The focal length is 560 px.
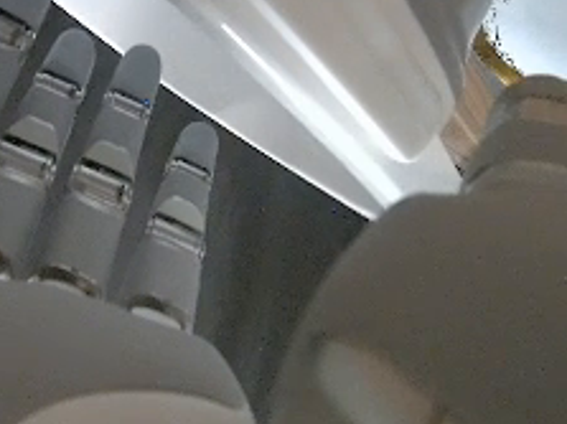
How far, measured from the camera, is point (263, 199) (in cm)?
84.9

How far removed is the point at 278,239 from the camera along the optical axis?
0.899 metres

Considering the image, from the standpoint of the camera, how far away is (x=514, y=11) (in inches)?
19.02

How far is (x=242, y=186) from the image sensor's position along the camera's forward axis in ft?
2.682

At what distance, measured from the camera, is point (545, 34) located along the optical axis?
496 mm
